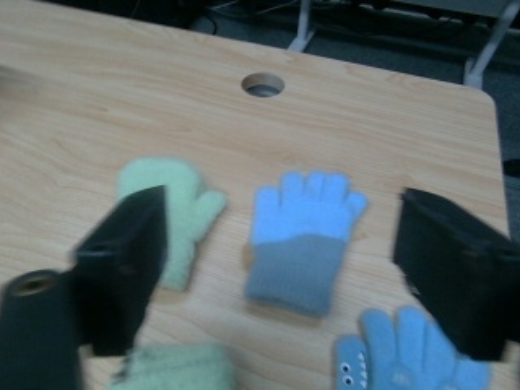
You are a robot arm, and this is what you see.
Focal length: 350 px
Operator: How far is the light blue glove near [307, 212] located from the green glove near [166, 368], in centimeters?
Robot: Just about 15.0 centimeters.
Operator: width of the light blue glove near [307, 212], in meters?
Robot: Looks like 0.069 meters.
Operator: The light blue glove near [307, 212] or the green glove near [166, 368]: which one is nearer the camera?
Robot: The green glove.
